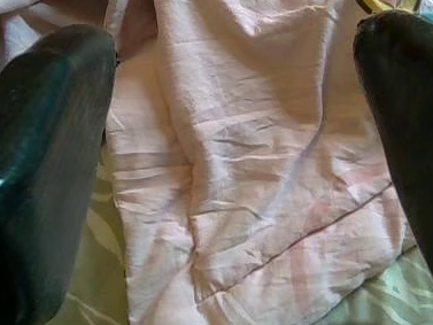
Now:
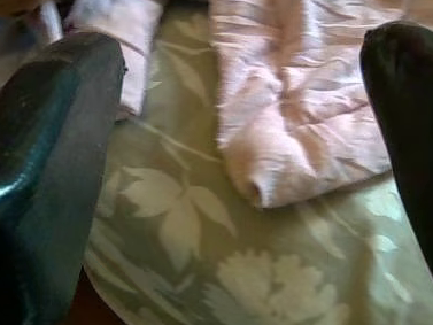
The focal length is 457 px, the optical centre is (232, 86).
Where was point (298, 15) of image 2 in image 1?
[201, 161]
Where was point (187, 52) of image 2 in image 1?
[97, 199]
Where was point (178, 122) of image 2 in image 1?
[93, 288]
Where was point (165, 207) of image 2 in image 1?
out of view
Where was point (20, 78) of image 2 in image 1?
on the gripper
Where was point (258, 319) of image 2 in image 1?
out of view
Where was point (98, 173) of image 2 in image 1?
on the gripper
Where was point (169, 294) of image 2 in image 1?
out of view
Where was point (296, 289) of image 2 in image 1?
out of view
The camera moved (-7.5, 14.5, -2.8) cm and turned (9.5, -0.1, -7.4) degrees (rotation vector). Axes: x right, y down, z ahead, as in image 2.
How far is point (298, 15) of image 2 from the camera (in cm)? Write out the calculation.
Same point in image 1: (201, 161)
Lens distortion: small
Without the rotation = (201, 161) rotated by (-9.5, 0.1, 7.4) degrees = (186, 237)
Parallax in y = 237 - 15 = 222 px
Pixels from centre = 237 - 86 = 151 px
Depth = (focal length * move down - pixels from centre * move ahead) / parallax = (457 * 14.5 - 151 * (-2.8)) / 222 = (6626.5 - (-422.8)) / 222 = 7049.3 / 222 = 31.8 cm
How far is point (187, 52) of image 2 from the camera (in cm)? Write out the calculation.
Same point in image 1: (97, 199)
Lens distortion: small
Without the rotation = (97, 199) rotated by (-9.5, 0.1, 7.4) degrees = (71, 263)
Parallax in y = 263 - 52 = 211 px
Pixels from centre = 263 - 86 = 177 px
Depth = (focal length * move down - pixels from centre * move ahead) / parallax = (457 * 14.5 - 177 * (-2.8)) / 211 = (6626.5 - (-495.6)) / 211 = 7122.1 / 211 = 33.8 cm
